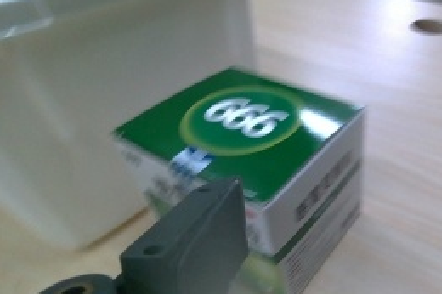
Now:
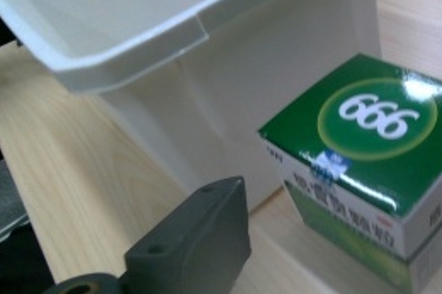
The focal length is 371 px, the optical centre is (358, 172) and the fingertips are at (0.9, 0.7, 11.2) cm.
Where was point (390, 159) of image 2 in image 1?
[254, 153]
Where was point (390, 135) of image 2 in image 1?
[255, 133]
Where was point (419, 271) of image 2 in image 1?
[290, 275]
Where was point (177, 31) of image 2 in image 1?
[8, 7]
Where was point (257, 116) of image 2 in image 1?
[115, 124]
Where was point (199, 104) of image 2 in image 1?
[37, 99]
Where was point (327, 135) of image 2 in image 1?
[190, 135]
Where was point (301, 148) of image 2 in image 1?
[161, 147]
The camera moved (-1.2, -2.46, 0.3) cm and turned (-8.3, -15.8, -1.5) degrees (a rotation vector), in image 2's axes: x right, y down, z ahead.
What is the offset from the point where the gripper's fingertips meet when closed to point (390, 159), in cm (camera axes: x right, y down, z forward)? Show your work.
In image 1: (254, 153)
Lens distortion: small
Without the rotation = (254, 153) rotated by (8.3, 15.8, 1.5) degrees = (359, 98)
Shift in y = 98 - 159 = -61 px
Pixels from centre = 98 - 172 = -74 px
Depth = (focal length * move down - pixels from centre * move ahead) / shift = (371 * (-2.46) - (-74) * 0.3) / (-61) = (-912.66 - (-22.2)) / (-61) = -890.46 / (-61) = 14.6 cm
Right of the camera = (x - centre x) * depth / focal length = (390 - 358) * 14.6 / 371 = 1.3 cm
Down from the camera = (y - centre y) * depth / focal length = (159 - 172) * 14.6 / 371 = -0.5 cm
From the fingertips = (right, down, depth) - fingertips = (1.3, -0.5, 14.6) - (0.9, 0.7, 11.2) = (0.4, -1.2, 3.4) cm
Between the fingers? no
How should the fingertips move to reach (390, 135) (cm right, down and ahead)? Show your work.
In image 1: (255, 133)
Lens distortion: small
Without the rotation = (255, 133) rotated by (8.3, 15.8, 1.5) degrees = (360, 78)
Shift in y = 78 - 135 = -57 px
Pixels from centre = 78 - 172 = -94 px
Depth = (focal length * move down - pixels from centre * move ahead) / shift = (371 * (-2.46) - (-94) * 0.3) / (-57) = (-912.66 - (-28.2)) / (-57) = -884.46 / (-57) = 15.5 cm
Right of the camera = (x - centre x) * depth / focal length = (390 - 358) * 15.5 / 371 = 1.3 cm
Down from the camera = (y - centre y) * depth / focal length = (135 - 172) * 15.5 / 371 = -1.5 cm
From the fingertips = (right, down, depth) - fingertips = (1.3, -1.5, 15.5) - (0.9, 0.7, 11.2) = (0.4, -2.2, 4.3) cm
Between the fingers? no
